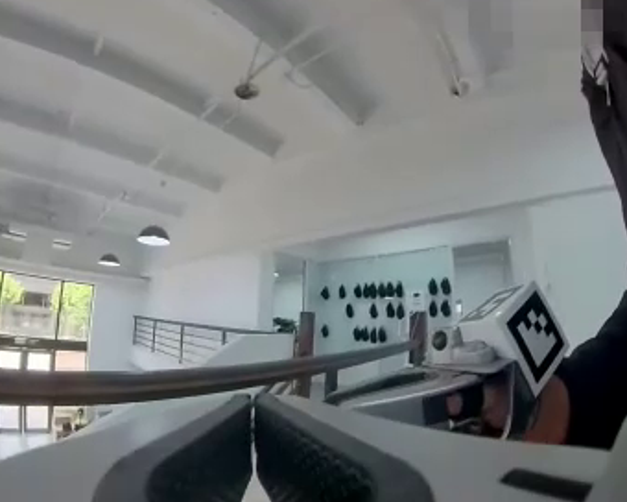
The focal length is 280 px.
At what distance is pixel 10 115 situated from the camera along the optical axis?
221.0cm

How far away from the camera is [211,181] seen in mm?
4932

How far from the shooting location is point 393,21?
2146 mm

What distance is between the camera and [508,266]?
6.180m

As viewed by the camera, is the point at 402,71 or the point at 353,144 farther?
the point at 353,144

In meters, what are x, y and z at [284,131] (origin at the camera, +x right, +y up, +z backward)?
(-0.368, 1.717, -3.862)

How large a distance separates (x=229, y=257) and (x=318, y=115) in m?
2.852

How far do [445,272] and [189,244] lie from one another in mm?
4877

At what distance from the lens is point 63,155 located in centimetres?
339.0

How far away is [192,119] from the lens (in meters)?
3.353

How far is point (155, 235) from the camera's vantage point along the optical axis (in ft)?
12.405

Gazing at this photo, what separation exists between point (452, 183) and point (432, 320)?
248.0cm

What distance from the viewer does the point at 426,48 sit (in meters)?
2.185

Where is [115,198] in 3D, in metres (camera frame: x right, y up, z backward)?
(-3.783, 1.079, -4.503)

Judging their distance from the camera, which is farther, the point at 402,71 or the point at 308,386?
the point at 308,386

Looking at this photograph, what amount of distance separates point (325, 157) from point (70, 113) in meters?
3.643

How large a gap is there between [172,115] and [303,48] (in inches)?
76.61

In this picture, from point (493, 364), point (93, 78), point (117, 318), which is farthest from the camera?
point (117, 318)

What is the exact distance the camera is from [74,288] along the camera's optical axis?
576.8 cm

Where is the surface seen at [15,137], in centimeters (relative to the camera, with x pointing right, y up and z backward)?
(-444.3, 187.5, -263.2)

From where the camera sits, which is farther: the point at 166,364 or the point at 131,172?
the point at 166,364

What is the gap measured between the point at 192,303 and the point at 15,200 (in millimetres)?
4895

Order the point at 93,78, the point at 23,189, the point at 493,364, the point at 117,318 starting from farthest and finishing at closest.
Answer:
the point at 117,318, the point at 23,189, the point at 93,78, the point at 493,364
